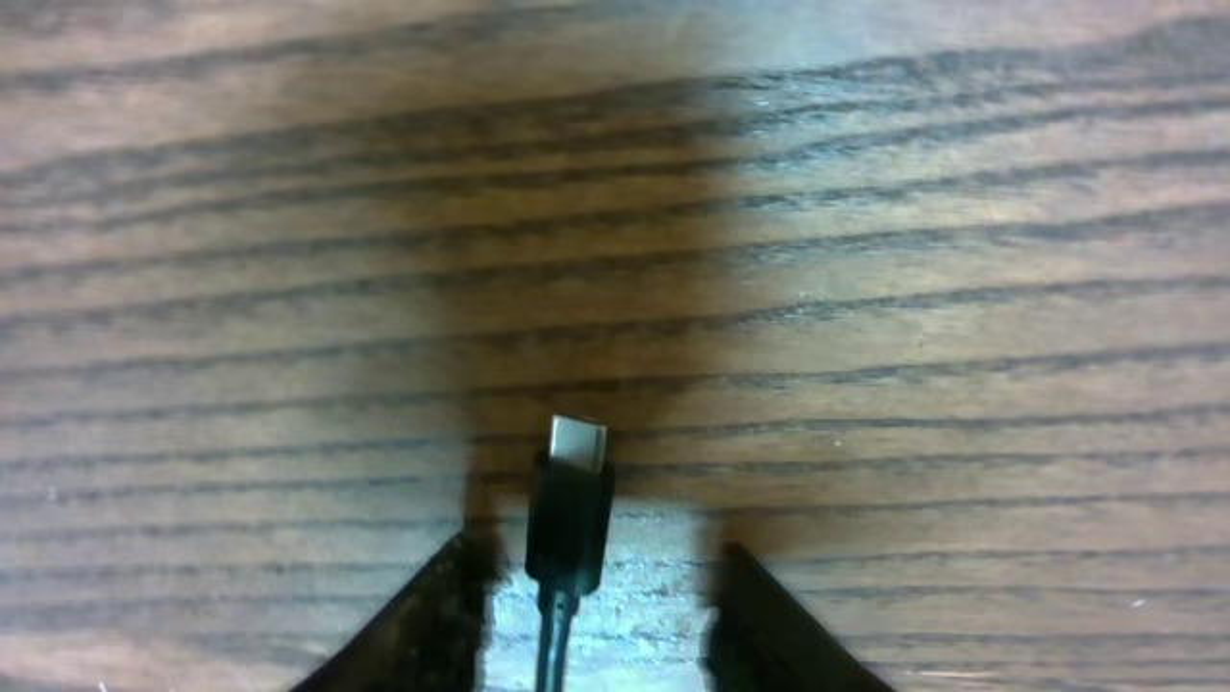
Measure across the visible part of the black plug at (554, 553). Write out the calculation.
Physical span: about 1.1 cm
Endpoints: (527, 550), (601, 560)
Span in the image = sqrt((601 - 527)^2 + (560 - 550)^2) = 75 px
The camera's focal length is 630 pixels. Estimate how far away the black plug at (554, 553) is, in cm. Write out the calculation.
Depth = focal length * physical span / span in the image = 630 * 1.1 / 75 = 9.2 cm
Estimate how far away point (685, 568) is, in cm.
9.9
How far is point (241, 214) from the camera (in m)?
0.085
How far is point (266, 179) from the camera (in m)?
0.084
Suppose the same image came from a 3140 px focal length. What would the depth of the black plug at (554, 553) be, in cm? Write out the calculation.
Depth = focal length * physical span / span in the image = 3140 * 1.1 / 75 = 46.1 cm
